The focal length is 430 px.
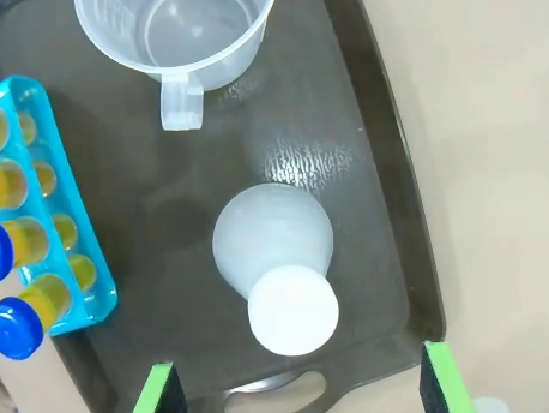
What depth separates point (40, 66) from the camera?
11.07 inches

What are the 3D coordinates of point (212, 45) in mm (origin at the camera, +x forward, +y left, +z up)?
(287, 42, 113)

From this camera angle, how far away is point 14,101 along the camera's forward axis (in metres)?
0.236

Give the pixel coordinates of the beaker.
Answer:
(180, 10)

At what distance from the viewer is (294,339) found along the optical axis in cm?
17.6

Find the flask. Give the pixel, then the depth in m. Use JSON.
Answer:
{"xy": [282, 265], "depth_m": 0.182}

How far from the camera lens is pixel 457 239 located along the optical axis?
33.0 centimetres

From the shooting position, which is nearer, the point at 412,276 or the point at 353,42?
the point at 353,42

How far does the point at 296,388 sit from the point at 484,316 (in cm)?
17.6

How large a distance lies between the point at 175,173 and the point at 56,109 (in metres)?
0.103

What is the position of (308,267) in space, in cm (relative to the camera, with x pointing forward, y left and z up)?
(18.6, -1.5, -2.6)

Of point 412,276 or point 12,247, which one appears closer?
point 12,247

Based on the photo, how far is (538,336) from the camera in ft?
1.156

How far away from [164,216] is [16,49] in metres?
0.177

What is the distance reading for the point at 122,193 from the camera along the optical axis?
0.300 metres

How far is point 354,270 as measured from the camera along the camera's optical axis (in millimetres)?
321

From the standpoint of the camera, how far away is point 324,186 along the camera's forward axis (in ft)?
1.014

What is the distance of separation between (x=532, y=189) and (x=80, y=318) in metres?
0.366
